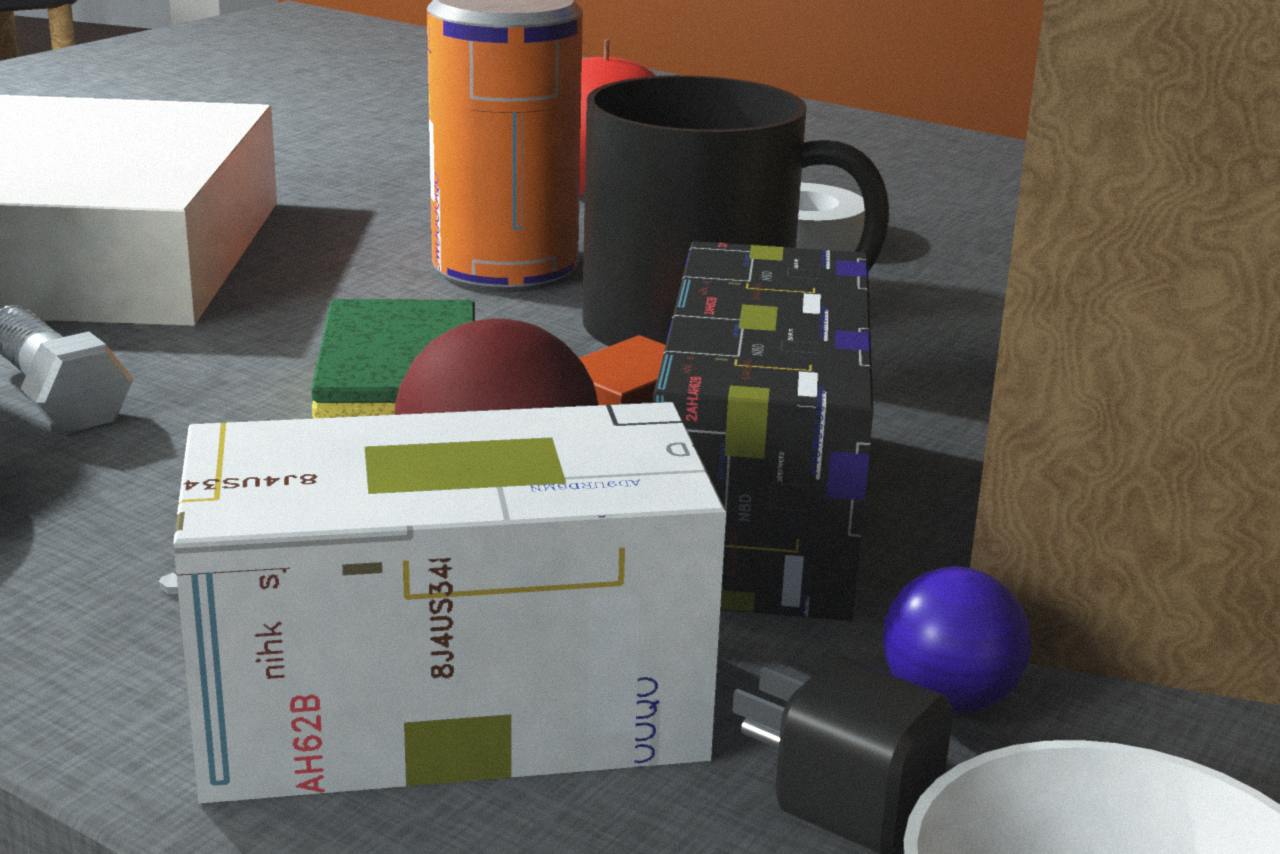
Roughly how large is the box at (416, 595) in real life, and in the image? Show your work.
Actual size ≈ 13.0 cm
Edges: (180, 615), (721, 570)
Apparent size = √((721 − 180)² + (615 − 570)²) = 543 px
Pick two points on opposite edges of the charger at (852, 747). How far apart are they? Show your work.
Actual size ≈ 5.3 cm
Edges: (734, 695), (932, 783)
Apparent size = √((932 − 734)² + (783 − 695)²) = 217 px
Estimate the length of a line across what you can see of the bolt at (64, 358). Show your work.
Actual size ≈ 3.1 cm
Edges: (26, 393), (92, 334)
Apparent size = √((92 − 26)² + (393 − 334)²) = 89 px
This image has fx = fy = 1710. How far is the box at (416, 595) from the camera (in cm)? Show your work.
Depth = focal length × actual size / apparent size = 1710 × 13.0 / 543 = 40.9 cm
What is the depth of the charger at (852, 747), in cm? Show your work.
Depth = focal length × actual size / apparent size = 1710 × 5.3 / 217 = 41.8 cm
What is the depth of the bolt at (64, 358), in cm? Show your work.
Depth = focal length × actual size / apparent size = 1710 × 3.1 / 89 = 59.6 cm
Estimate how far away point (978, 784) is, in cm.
40.9
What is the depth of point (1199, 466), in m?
0.458
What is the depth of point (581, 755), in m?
0.439
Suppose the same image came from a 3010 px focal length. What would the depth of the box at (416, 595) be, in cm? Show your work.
Depth = focal length × actual size / apparent size = 3010 × 13.0 / 543 = 72.1 cm
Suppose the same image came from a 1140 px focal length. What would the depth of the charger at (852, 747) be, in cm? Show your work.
Depth = focal length × actual size / apparent size = 1140 × 5.3 / 217 = 27.8 cm
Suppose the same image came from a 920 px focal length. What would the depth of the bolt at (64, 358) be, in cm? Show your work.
Depth = focal length × actual size / apparent size = 920 × 3.1 / 89 = 32.0 cm
